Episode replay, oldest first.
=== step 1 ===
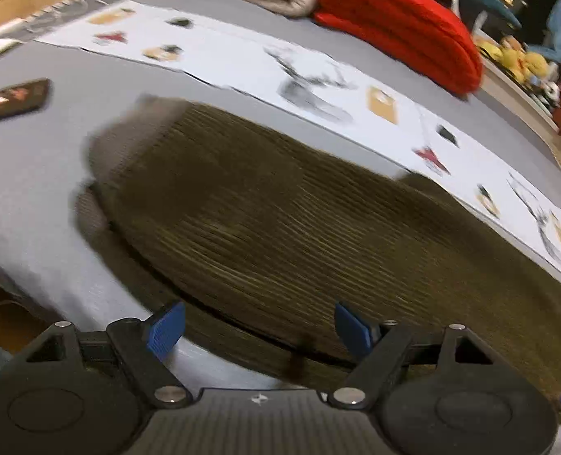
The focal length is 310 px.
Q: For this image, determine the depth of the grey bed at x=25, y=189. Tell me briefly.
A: Around 0.214m.
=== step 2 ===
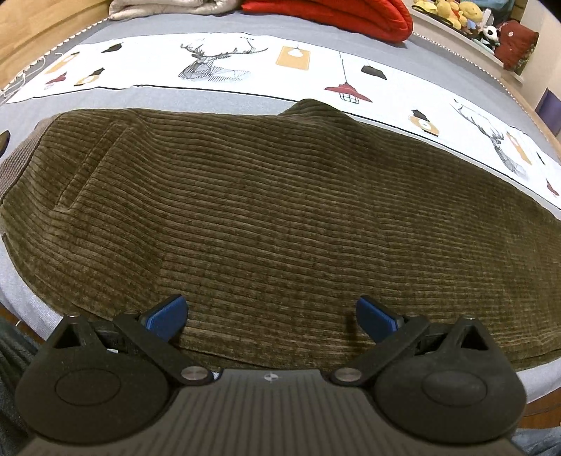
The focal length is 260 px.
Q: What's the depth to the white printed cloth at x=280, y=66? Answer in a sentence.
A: It's 0.391m away.
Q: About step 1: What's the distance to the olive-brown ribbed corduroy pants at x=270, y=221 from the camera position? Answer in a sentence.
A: It's about 0.246m away.
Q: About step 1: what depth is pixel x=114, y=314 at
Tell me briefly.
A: Somewhere near 0.185m.
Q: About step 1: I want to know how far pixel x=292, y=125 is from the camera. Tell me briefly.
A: 0.389m or so.
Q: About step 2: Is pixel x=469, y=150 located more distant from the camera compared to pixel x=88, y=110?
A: Yes
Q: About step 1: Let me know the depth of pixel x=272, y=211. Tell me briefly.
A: About 0.251m.
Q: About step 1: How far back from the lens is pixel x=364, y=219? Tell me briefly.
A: Roughly 0.301m.
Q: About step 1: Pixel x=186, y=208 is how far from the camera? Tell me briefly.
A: Close to 0.215m.
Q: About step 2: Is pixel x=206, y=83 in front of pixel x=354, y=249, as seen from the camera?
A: No
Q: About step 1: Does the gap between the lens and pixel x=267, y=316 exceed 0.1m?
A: Yes
